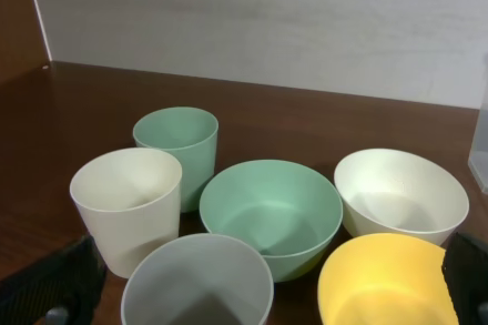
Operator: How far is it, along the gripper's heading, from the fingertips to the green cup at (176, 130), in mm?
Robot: The green cup at (176, 130): 259 millimeters.
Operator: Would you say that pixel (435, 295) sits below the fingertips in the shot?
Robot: Yes.
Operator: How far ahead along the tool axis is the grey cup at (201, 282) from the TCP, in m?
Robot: About 0.090 meters.
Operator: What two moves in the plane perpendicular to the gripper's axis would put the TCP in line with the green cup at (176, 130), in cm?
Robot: It's 10.3 centimeters to the left and 9.4 centimeters down.
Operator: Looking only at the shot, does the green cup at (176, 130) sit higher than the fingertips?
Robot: Yes.
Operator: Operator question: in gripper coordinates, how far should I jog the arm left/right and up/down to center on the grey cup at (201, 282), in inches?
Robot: Aligning the claw with the grey cup at (201, 282) in the tool frame takes 1.9 inches to the left and 4.6 inches down.
